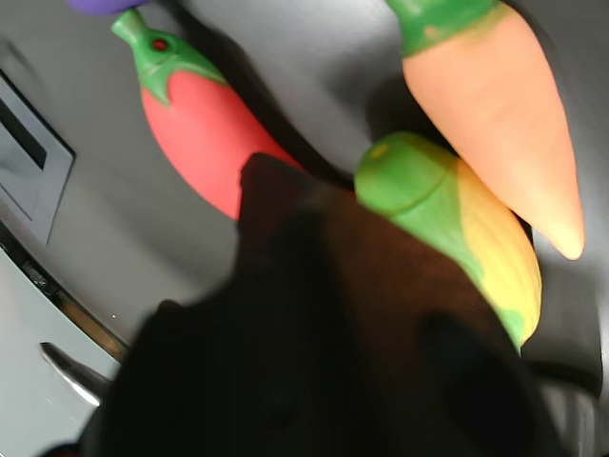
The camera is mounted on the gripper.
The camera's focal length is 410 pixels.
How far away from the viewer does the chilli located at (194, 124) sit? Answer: approximately 15.3 centimetres
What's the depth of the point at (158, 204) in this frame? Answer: approximately 24.8 centimetres
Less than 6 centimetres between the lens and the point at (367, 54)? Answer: no
